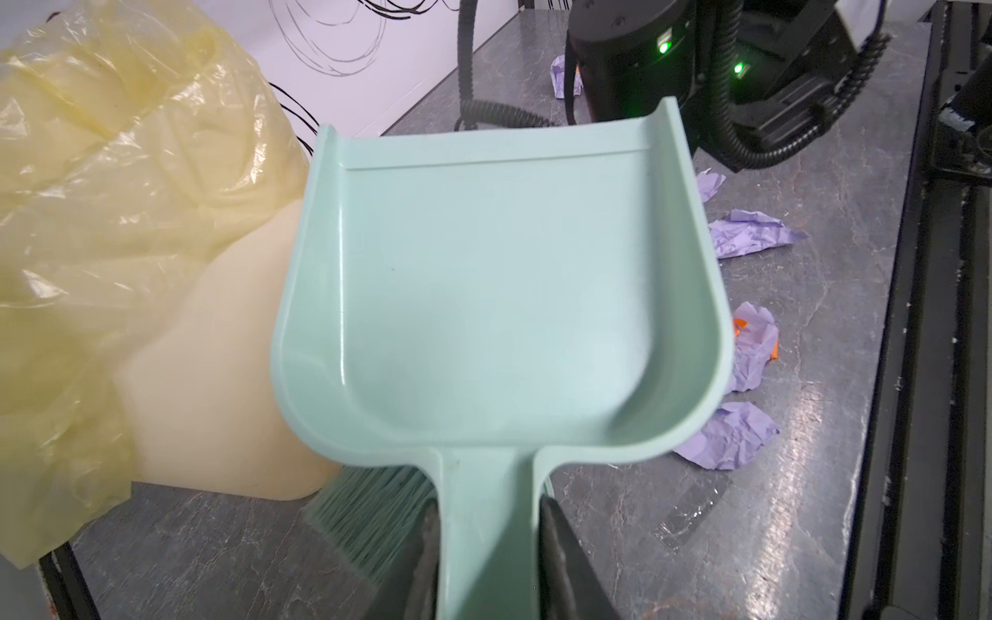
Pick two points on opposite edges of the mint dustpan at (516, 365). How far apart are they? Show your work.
Real size ≈ 13.3 cm
Endpoints: (273, 385), (731, 348)
Apparent size = √((731 - 273)² + (385 - 348)²) = 459 px
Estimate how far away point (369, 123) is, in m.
0.644
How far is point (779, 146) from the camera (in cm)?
19.9
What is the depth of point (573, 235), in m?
0.137
